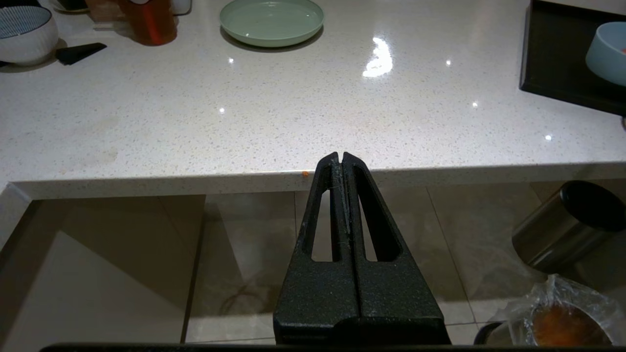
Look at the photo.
the spot at (299,147) camera depth:
42 cm
Distance (the trash bin near (562,324), the spot at (590,251)):
42 cm
depth order the spot at (489,165) vs the trash bin near (562,324) - farther:
the trash bin near (562,324)
